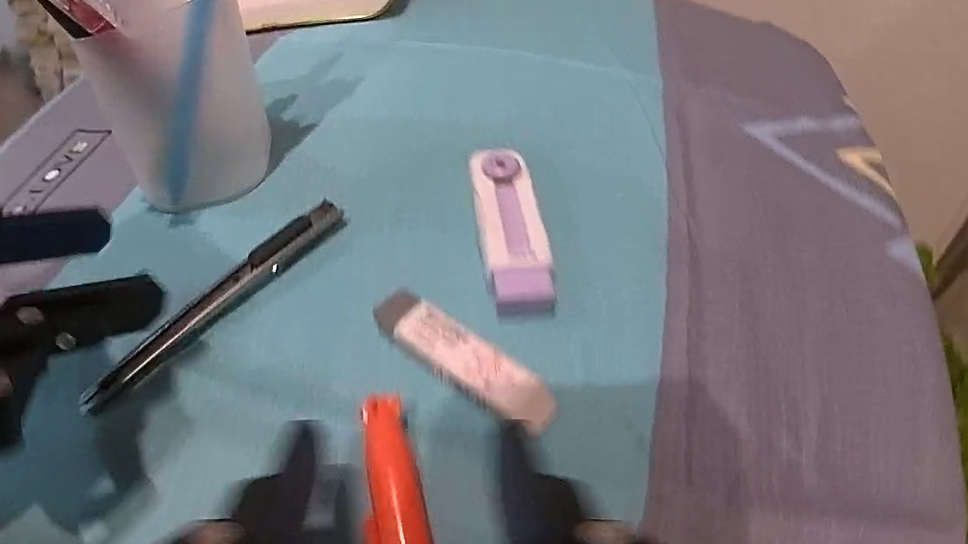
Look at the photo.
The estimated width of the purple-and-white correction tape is 0.9 inches.
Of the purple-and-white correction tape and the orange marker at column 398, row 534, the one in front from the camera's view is the orange marker.
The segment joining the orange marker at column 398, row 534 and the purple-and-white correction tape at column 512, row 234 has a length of 4.3 inches.
